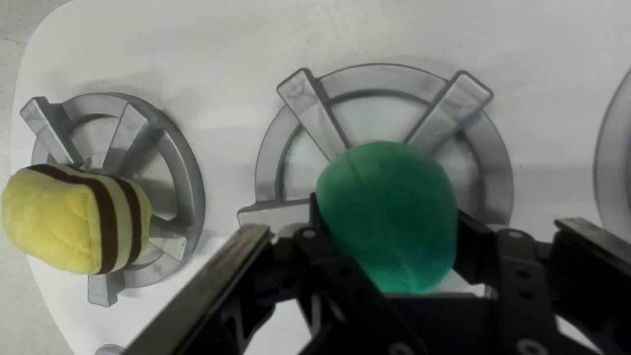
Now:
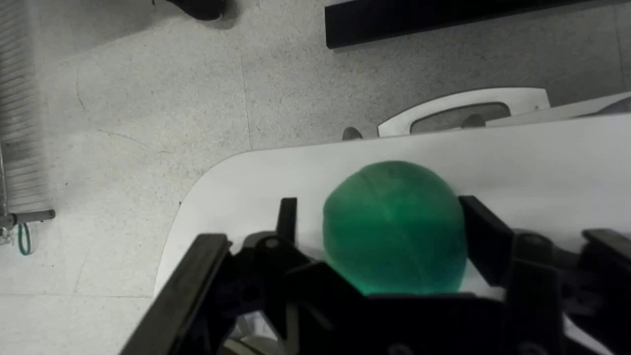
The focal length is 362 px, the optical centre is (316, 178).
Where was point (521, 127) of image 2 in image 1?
out of view
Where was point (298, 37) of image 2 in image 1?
out of view
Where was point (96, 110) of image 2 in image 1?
out of view
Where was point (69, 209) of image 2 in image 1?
out of view
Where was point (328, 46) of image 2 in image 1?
out of view
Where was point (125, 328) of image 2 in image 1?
hidden
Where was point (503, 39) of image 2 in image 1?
out of view
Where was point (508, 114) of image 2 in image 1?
out of view
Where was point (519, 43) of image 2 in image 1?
out of view
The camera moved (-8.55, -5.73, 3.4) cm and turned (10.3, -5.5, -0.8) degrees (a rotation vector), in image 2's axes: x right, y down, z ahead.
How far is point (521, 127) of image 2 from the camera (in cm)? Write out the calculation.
Same point in image 1: out of view, so can't triangulate
Depth ≈ 18.3 cm
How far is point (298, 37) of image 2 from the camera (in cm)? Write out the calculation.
Same point in image 1: out of view, so can't triangulate
Depth ≈ 71.4 cm
